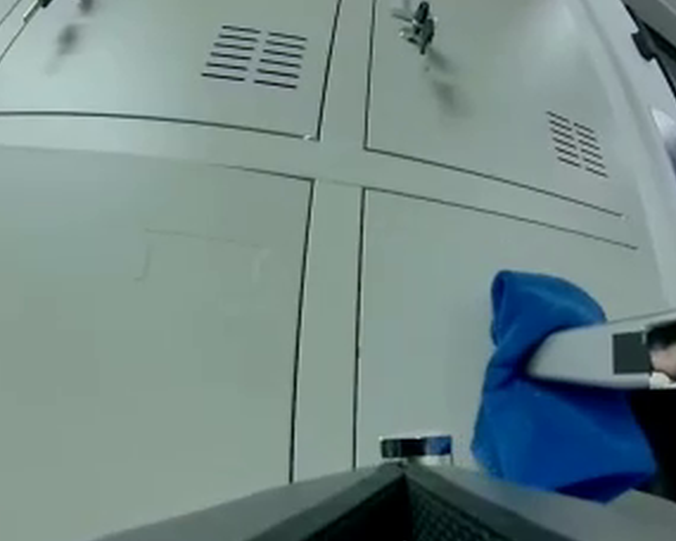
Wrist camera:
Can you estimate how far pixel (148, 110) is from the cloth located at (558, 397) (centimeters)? approx. 29.4cm
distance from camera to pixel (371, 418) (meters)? approx. 0.177m
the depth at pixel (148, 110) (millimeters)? approx. 213mm
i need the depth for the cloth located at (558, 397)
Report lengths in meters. approx. 0.154m
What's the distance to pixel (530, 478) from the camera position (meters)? approx. 0.141m
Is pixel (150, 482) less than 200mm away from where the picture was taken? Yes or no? yes
